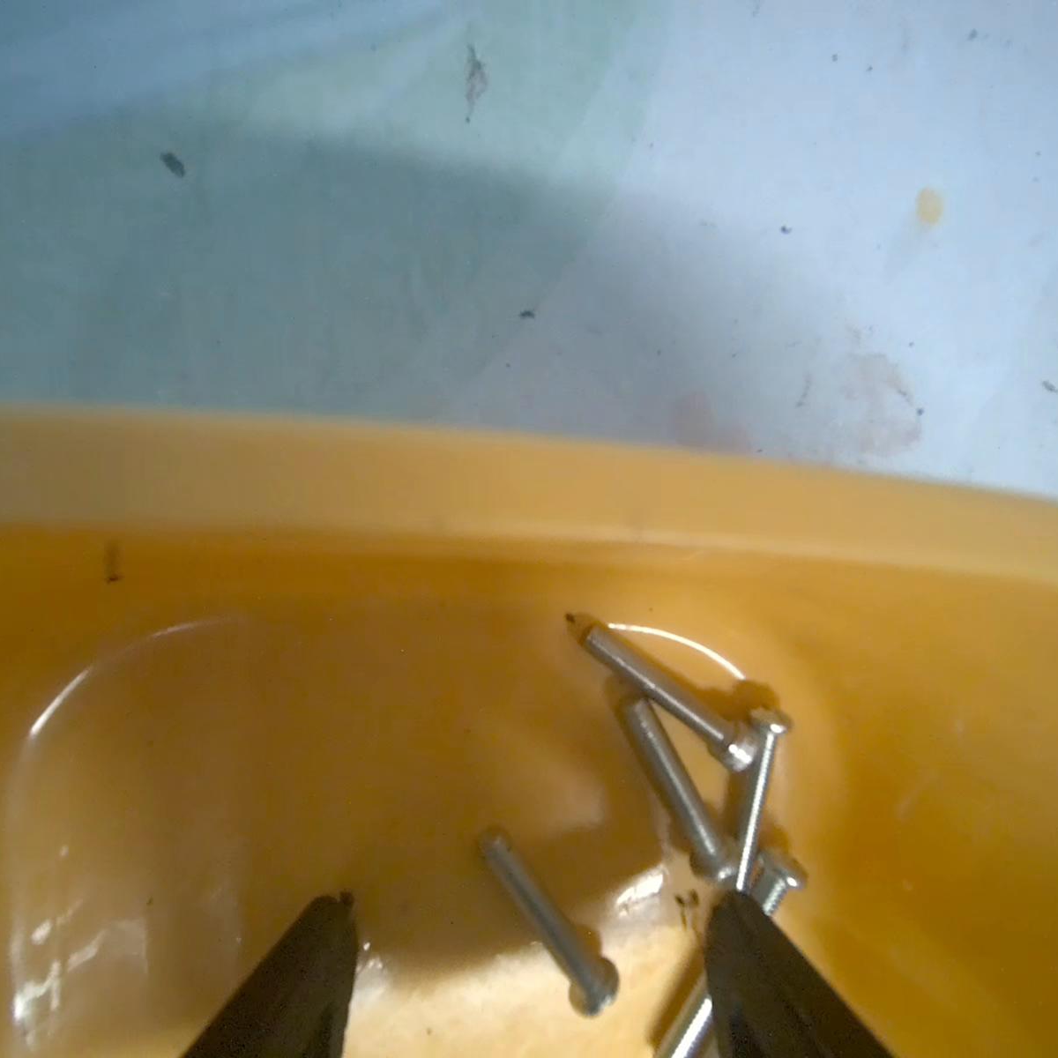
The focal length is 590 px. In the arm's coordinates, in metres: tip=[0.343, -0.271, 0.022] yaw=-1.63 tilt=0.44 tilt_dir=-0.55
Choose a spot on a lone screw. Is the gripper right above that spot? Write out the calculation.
Lone screw: at (549, 920)
Going straight down, the gripper lands at: (525, 888)
Offset right in the image ≈ 0.003 m
Offset up in the image ≈ -0.006 m
Image right, in the arm's axes = (cos(yaw), sin(yaw)) = (cos(-1.63), sin(-1.63)) = (-0.059, -0.998)
Image up, in the arm's axes = (-sin(yaw), cos(yaw)) = (0.998, -0.059)
Move = offset right * image right + offset up * image up = 0.003 * (-0.059, -0.998) + (-0.006) * (0.998, -0.059) = (-0.006, -0.003) m
Goal = tip + move = (0.343, -0.271) + (-0.006, -0.003) = (0.337, -0.274) m
Length of the move = sqrt((-0.006)^2 + (-0.003)^2) = 0.007 m
Lined up (within 0.02 m)? 0.007 < 0.02, so yes
